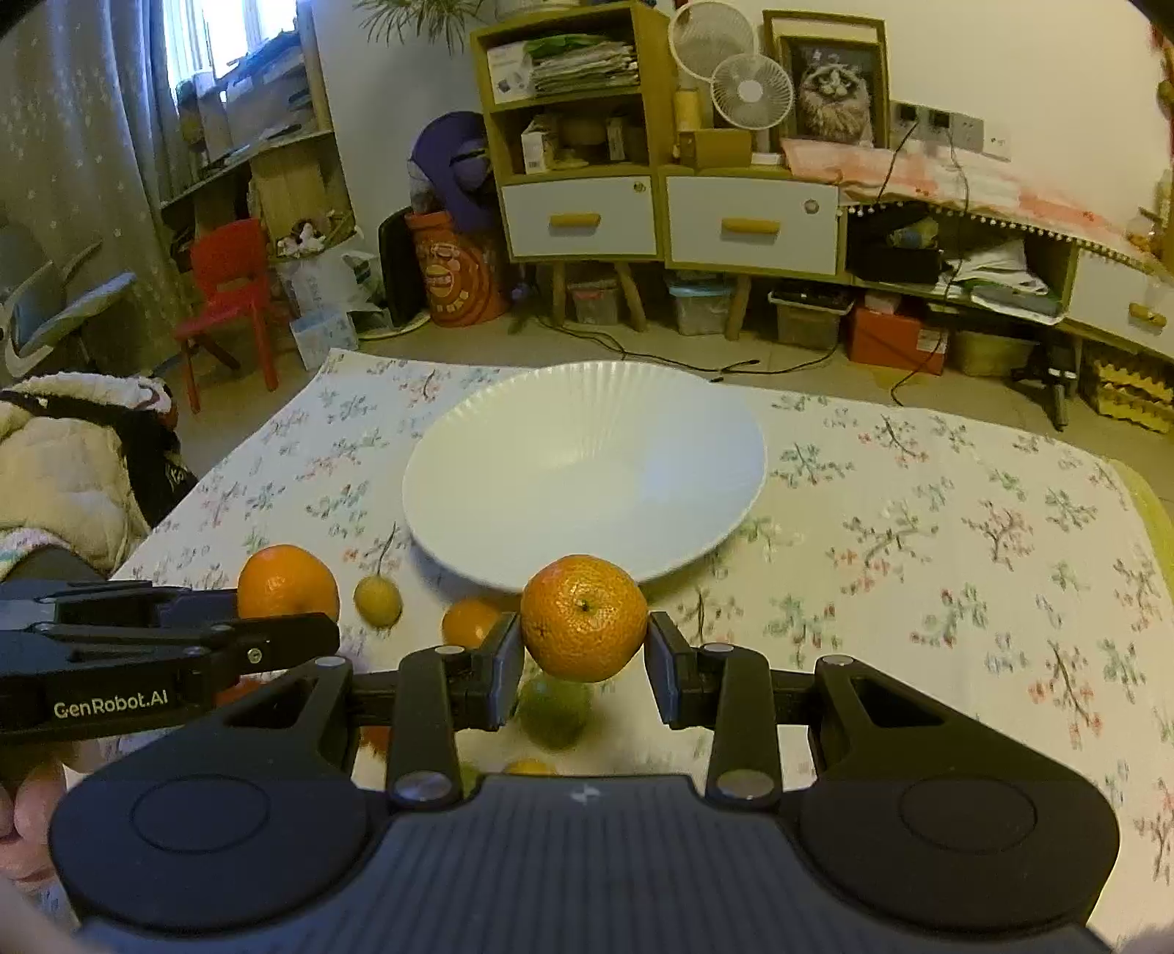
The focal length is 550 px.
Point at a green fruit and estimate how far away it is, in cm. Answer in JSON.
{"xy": [552, 710], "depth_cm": 22.5}
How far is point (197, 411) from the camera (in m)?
1.372
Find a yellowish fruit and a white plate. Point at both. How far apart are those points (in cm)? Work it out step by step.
Yellowish fruit: pixel (376, 597), depth ≈ 28.0 cm
White plate: pixel (633, 465), depth ≈ 35.0 cm
Gap across the image ≈ 16.3 cm
Depth gap = 35.0 − 28.0 = 7.0 cm
Straight-line distance = √(gap across the image² + depth gap²) = √(16.3² + 7.0²) = 17.7 cm
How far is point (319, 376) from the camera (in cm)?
54.2
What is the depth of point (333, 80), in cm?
128.5
